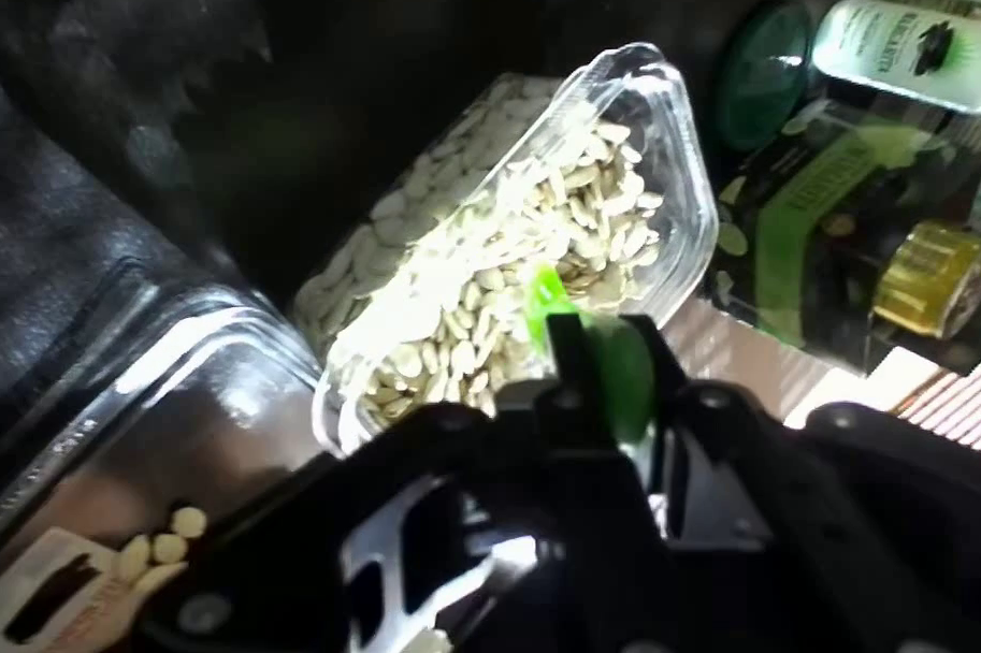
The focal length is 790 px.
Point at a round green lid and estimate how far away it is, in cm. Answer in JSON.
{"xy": [762, 84], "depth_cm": 45.6}
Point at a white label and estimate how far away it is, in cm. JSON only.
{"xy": [80, 626], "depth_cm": 30.7}
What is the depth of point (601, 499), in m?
0.095
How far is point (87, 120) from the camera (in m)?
0.229
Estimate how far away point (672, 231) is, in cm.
35.8
